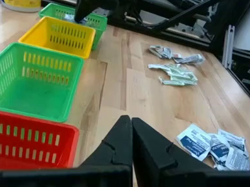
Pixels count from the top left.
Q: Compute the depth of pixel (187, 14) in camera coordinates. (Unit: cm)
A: Estimated at 74.7cm.
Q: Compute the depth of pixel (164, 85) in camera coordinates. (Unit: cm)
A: Estimated at 49.9cm.
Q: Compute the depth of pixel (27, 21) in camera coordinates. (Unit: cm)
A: Estimated at 55.8cm.
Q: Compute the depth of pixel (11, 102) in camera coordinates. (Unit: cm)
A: Estimated at 31.6cm.
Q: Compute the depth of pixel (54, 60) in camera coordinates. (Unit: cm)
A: Estimated at 35.1cm.
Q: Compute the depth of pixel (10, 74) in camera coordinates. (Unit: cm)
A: Estimated at 33.6cm.
